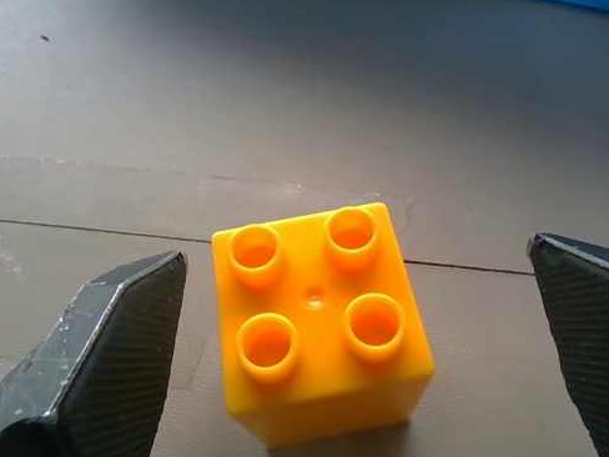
Between the spot at [33, 262] and the yellow cube at [318, 319], the lens is nearest to the yellow cube at [318, 319].
The spot at [397, 427] has a depth from the camera of 10.8 centimeters.
The camera is separated from the spot at [232, 408] by 8.1 centimeters.
The spot at [246, 110] appears at a camera distance of 16.8 centimeters.
The estimated depth of the spot at [196, 171] from the camera is 15.4 centimeters.
A straight line from the spot at [328, 357] to the spot at [246, 110] would be 10.7 centimeters long.
The camera is separated from the spot at [204, 73] by 18.0 centimeters.
Going straight from the yellow cube at [318, 319] to the spot at [204, 73] covers 12.3 centimeters.
